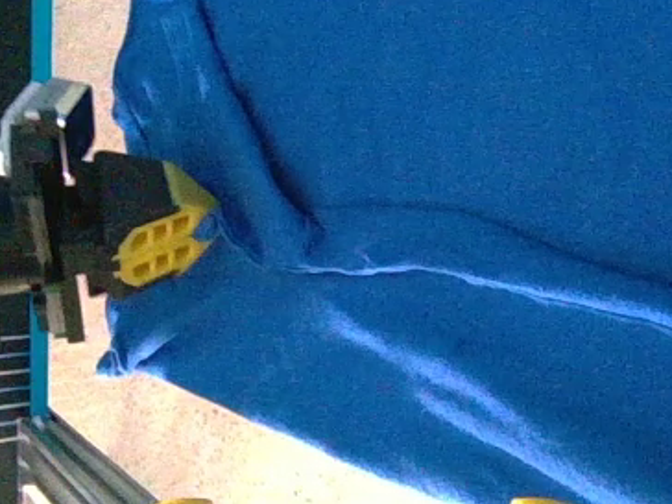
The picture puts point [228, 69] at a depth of forty-one centimetres.
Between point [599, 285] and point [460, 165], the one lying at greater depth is point [460, 165].
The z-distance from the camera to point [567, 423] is twenty-four centimetres.
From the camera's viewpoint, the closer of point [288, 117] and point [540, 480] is point [540, 480].
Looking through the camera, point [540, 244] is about twenty-five centimetres away.
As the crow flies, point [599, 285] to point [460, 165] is eight centimetres.
